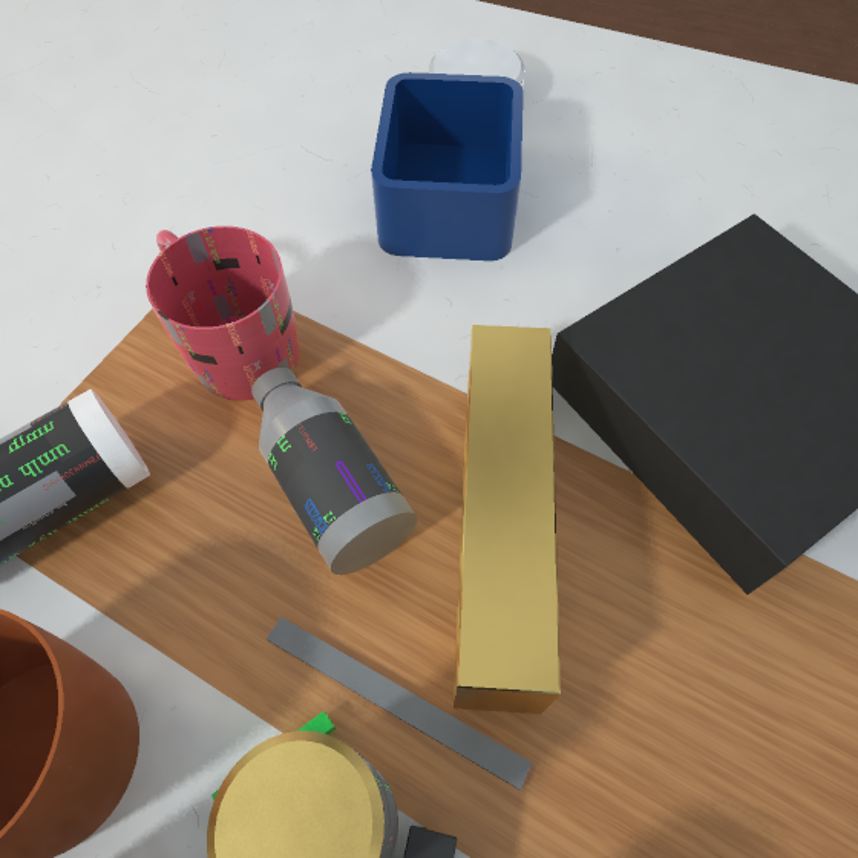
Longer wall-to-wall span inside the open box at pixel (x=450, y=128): 0.11 metres
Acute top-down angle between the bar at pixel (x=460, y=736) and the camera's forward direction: 60 deg
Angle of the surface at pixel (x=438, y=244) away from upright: 0 deg
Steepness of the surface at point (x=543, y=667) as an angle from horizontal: 0 deg
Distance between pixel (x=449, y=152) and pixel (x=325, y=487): 0.35 metres
